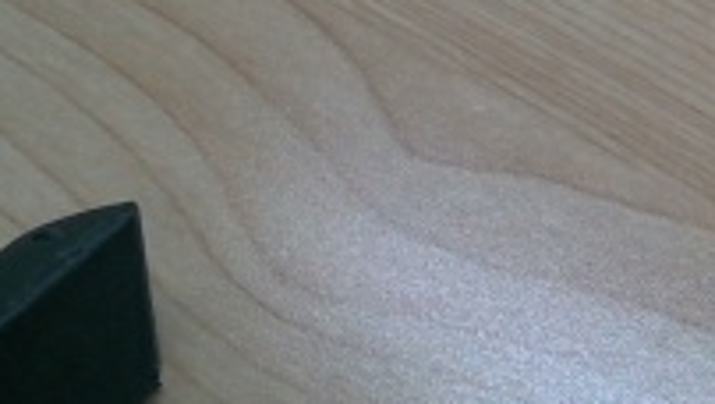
How far is point x=408, y=366 from where the picture was taken?
10.2 centimeters
Along the viewing direction, how far away is point x=589, y=391?
9.7 centimeters
how far apart point x=674, y=47 and point x=253, y=62
6.7 centimeters
how far point x=373, y=47 from point x=313, y=278
3.9 centimeters
So how far away from us is point x=313, y=278 in this picture?
10.8 centimeters
Camera-to-point x=674, y=47 range?
11.6 centimeters
Measure the straight-line distance from point x=408, y=366 to point x=592, y=33.
6.0 centimeters
I want to know how far point x=592, y=33 is from the camera.
11.9 centimeters
